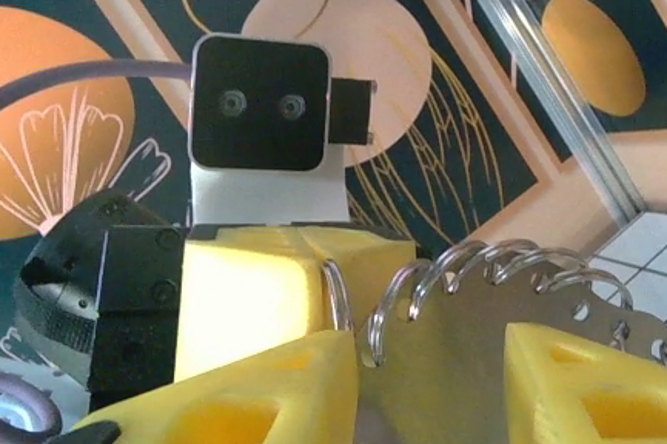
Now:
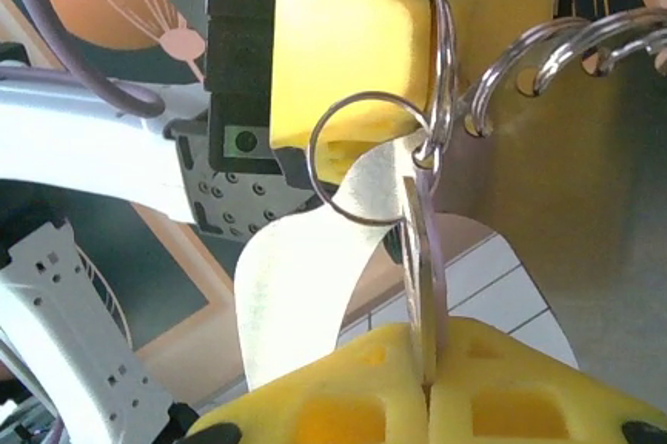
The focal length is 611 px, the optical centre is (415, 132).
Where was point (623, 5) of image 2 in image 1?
[510, 172]
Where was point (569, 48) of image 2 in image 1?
moved
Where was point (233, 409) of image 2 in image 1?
on the gripper
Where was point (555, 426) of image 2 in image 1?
on the gripper
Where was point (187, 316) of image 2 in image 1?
out of view
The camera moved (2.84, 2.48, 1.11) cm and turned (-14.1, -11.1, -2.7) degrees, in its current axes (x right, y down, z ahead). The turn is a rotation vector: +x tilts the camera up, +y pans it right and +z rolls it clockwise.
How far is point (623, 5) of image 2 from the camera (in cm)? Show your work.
In image 1: (510, 172)
Lens distortion: small
Corrected for the turn = (510, 172) rotated by (14.1, 11.1, 2.7) degrees = (641, 26)
Parallax in y = 26 - 5 = 21 px
Pixels from centre = 26 - 132 = -106 px
Depth = (focal length * move down - pixels from centre * move ahead) / parallax = (611 * 2.48 - (-106) * 1.11) / 21 = (1515.28 - (-117.66)) / 21 = 1632.94 / 21 = 77.8 cm
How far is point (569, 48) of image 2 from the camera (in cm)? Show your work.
In image 1: it moved, so can't triangulate
Depth by eye: about 9.0 cm
